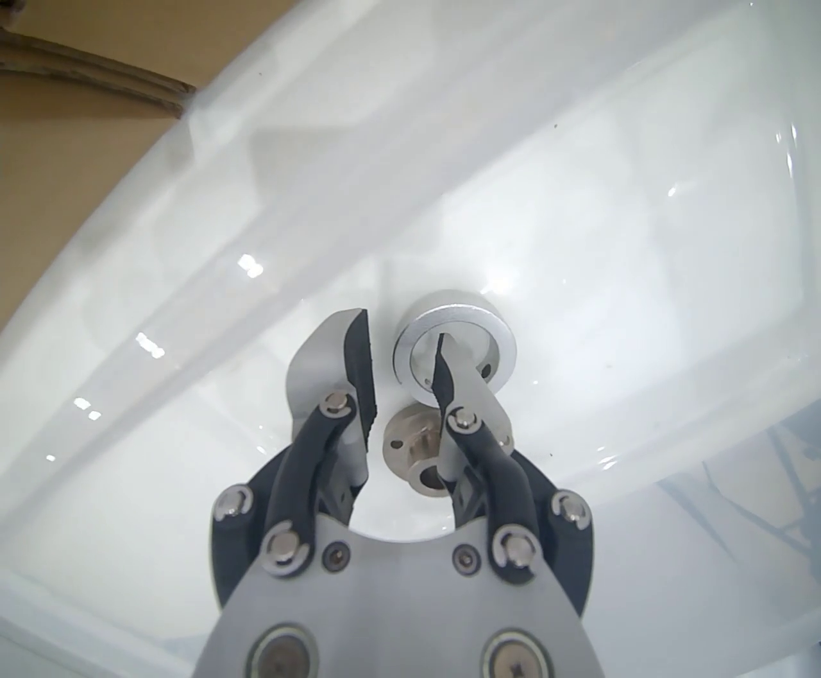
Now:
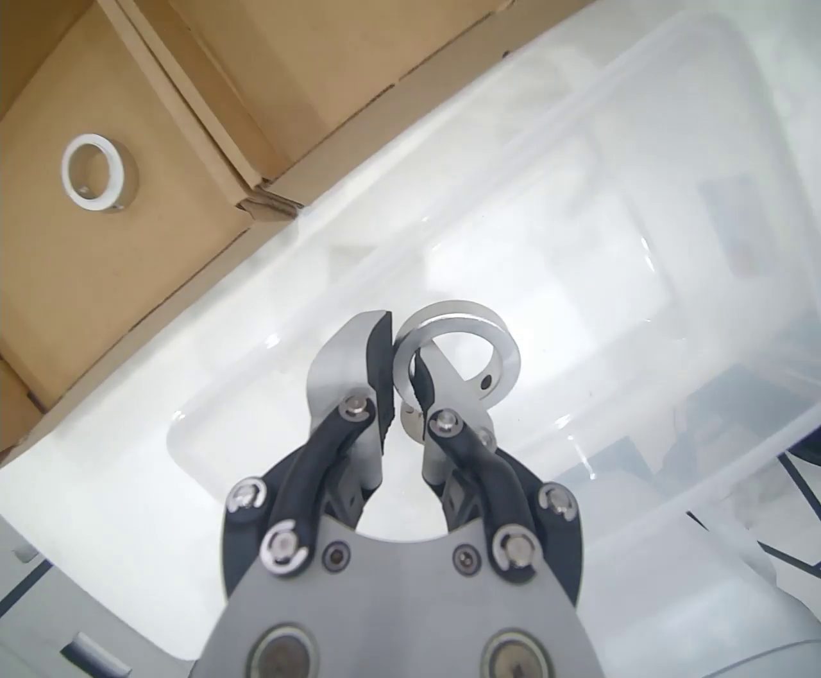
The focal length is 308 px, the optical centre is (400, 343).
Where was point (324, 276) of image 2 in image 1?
[250, 231]
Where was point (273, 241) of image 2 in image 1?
[149, 162]
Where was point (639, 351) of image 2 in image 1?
[738, 371]
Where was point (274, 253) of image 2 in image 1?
[155, 185]
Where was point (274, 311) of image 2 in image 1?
[171, 290]
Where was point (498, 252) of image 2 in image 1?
[569, 201]
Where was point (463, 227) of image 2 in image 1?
[512, 146]
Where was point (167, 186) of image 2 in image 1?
out of view
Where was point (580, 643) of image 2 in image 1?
on the gripper
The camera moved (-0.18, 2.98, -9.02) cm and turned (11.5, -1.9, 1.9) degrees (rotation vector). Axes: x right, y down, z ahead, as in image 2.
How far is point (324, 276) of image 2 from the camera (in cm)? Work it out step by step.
Match in image 1: (250, 231)
Lens distortion: small
Without the rotation = (250, 231) rotated by (-11.5, 1.9, -1.9) degrees = (267, 303)
Parallax in x = 267 - 324 = -57 px
Pixels from centre = 267 - 400 = -133 px
Depth = (focal length × move right - pixels from centre × move ahead) / parallax = (308 × (-0.18) - (-133) × (-9.02)) / (-57) = (-55.44 - 1199.66) / (-57) = -1255.1 / (-57) = 22.0 cm
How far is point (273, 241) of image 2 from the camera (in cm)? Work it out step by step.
Match in image 1: (149, 162)
Lens distortion: too large to triangulate
Depth ≈ 20.9 cm
